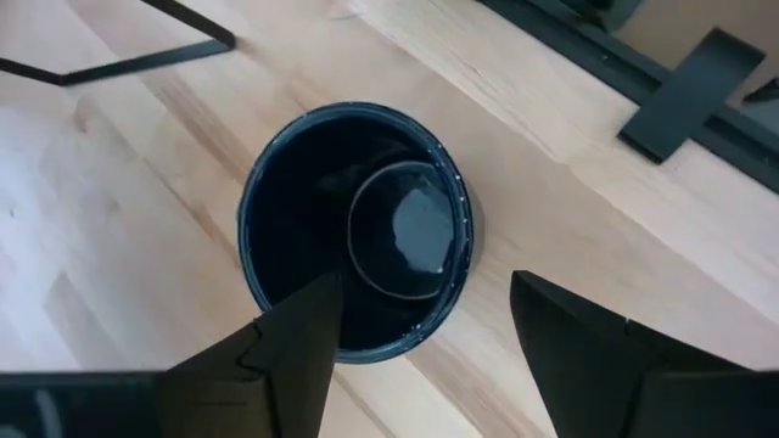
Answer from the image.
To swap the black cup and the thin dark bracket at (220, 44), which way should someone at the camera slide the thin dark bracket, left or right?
Right
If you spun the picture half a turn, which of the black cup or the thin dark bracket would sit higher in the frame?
The black cup
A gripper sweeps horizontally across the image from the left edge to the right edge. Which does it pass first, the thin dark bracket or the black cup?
The thin dark bracket
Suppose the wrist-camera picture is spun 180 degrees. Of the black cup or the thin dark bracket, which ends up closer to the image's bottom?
The thin dark bracket
